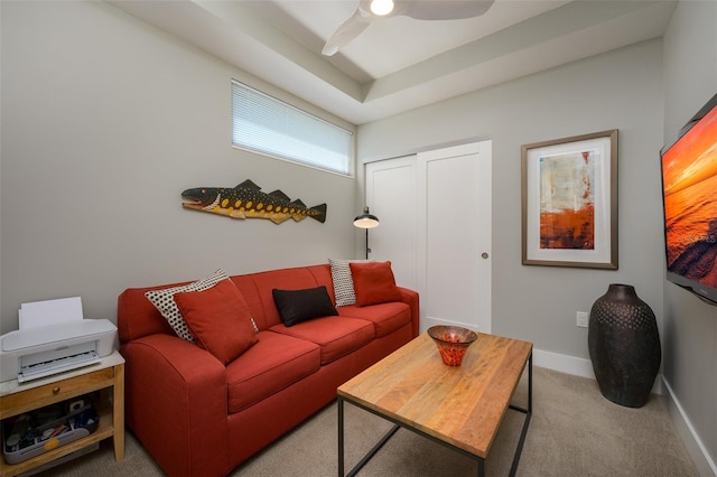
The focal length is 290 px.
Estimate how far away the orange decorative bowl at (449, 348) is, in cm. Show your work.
Opposite edges: (427, 334), (477, 334)
Physical size ≈ 25.7 cm
Apparent size = 477 - 427 = 50 px
Depth = focal length × physical size / apparent size = 290 × 25.7 / 50 = 149.1 cm
